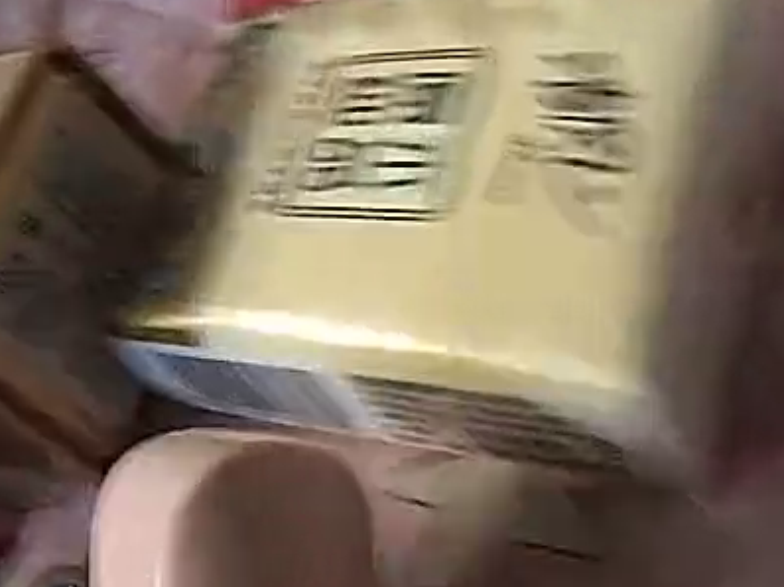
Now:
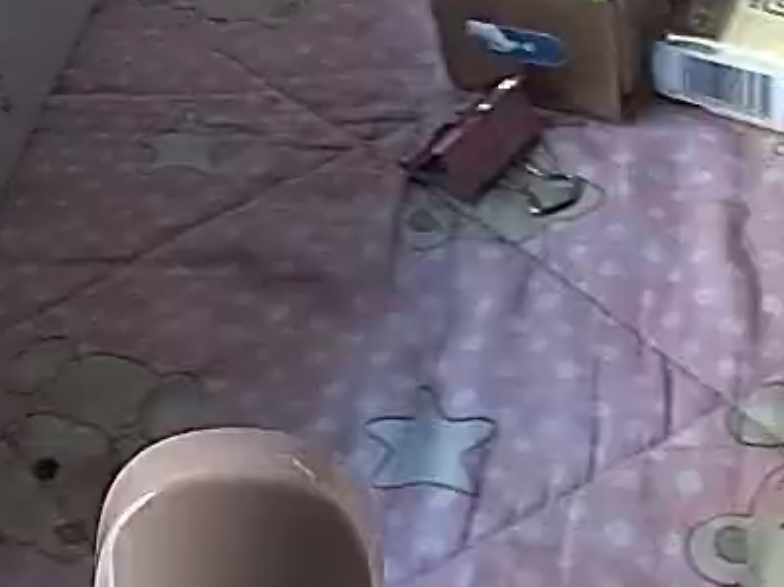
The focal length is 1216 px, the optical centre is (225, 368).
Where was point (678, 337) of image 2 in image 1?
out of view
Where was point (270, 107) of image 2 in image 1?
out of view
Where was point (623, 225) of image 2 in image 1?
out of view
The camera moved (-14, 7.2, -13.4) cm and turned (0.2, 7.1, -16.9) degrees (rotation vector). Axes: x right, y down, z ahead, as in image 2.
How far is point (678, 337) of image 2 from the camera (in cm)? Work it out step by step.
In image 1: out of view, so can't triangulate
Depth by eye: about 25.6 cm
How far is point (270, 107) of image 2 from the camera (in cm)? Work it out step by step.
In image 1: out of view, so can't triangulate
Depth by eye: about 34.2 cm
